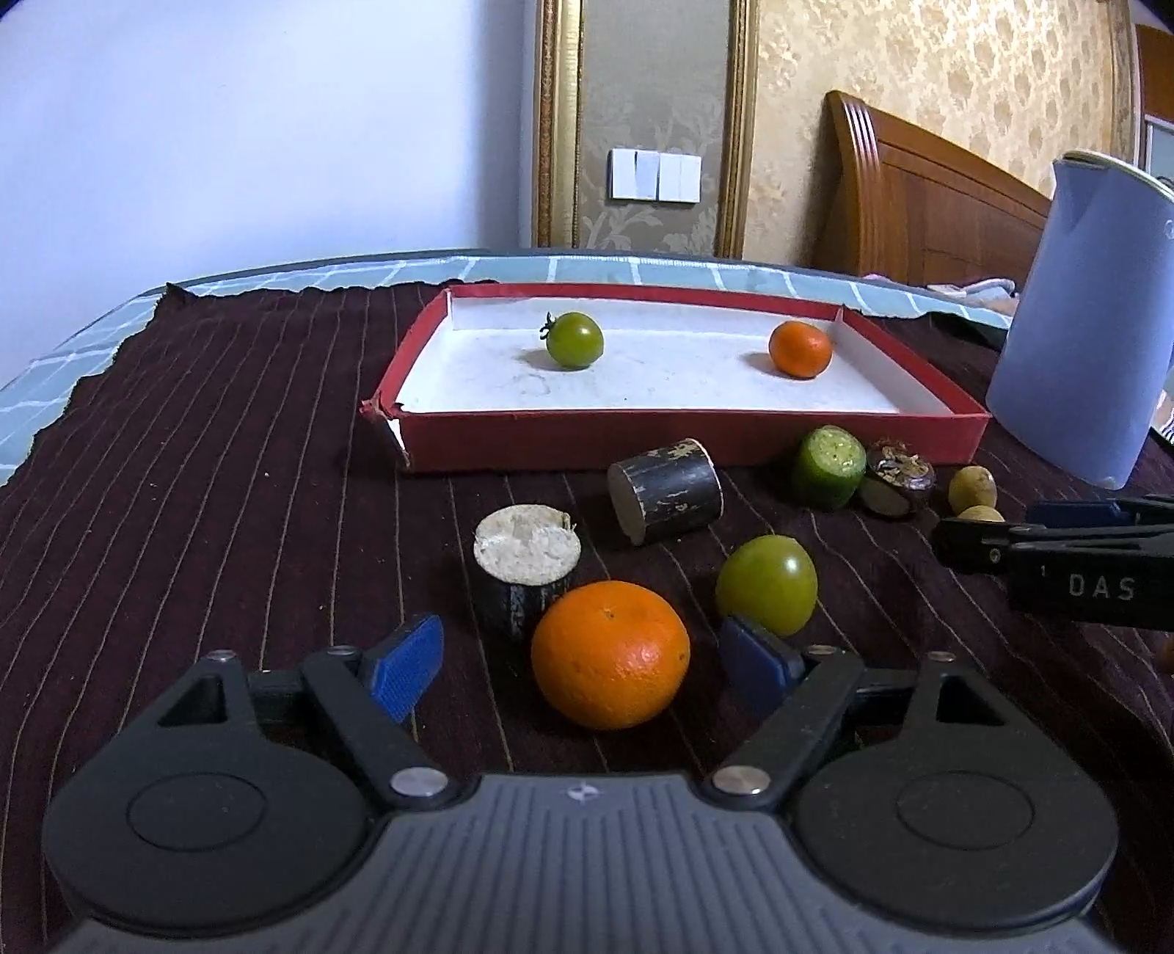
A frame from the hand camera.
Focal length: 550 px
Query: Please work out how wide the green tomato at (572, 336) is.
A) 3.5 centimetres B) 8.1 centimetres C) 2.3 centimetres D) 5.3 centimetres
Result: A
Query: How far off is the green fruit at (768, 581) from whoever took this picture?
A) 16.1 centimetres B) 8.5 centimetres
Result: A
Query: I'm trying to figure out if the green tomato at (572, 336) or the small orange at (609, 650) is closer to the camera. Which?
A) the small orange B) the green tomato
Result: A
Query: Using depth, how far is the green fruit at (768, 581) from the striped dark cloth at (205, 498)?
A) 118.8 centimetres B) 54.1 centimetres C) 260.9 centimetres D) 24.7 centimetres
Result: D
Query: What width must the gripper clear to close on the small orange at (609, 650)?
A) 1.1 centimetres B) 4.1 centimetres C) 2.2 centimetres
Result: B
